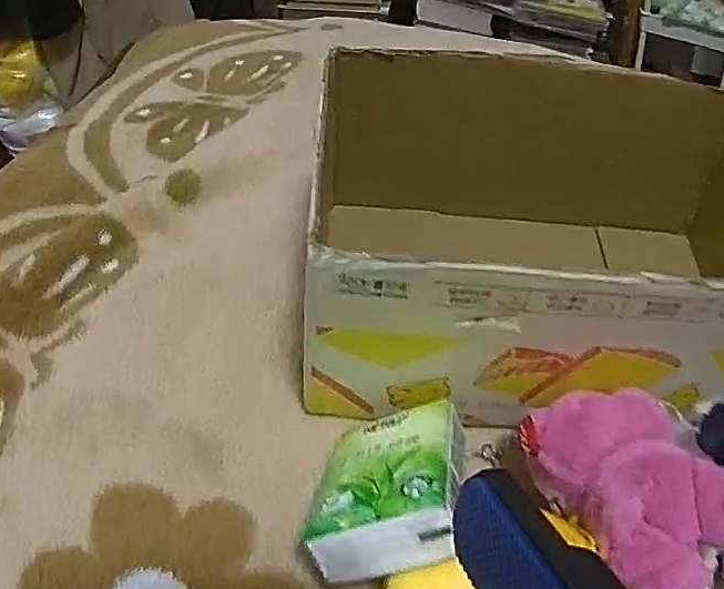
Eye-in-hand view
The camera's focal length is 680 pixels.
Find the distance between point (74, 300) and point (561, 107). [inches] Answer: Roughly 11.4 inches.
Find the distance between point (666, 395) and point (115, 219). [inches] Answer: Roughly 13.0 inches.
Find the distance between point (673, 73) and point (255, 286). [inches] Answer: Roughly 49.4 inches.
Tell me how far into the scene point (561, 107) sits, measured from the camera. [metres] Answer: Point (561, 107) sits about 0.352 metres away.
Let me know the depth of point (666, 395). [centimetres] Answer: Roughly 30.2 centimetres.
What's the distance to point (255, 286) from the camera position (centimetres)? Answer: Estimated at 37.2 centimetres.
